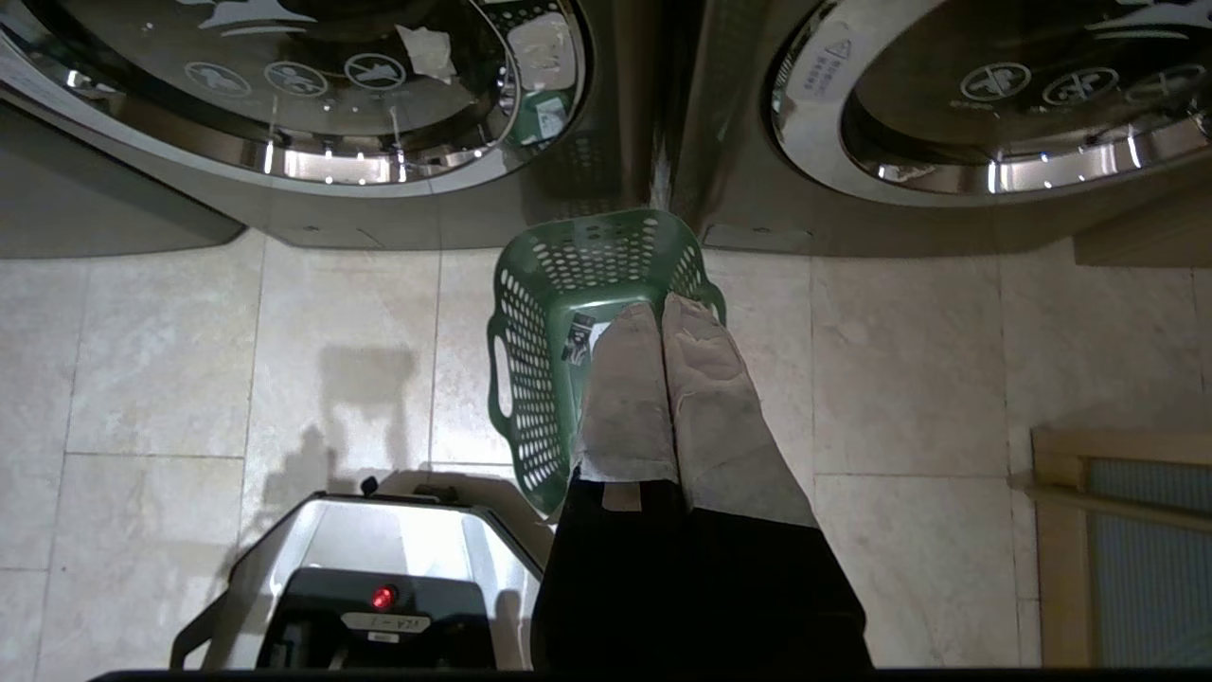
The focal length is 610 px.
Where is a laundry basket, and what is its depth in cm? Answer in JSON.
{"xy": [567, 313], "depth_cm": 109.9}
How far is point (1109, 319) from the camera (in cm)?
106.4
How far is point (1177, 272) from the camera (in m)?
1.066
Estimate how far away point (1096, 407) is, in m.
1.046
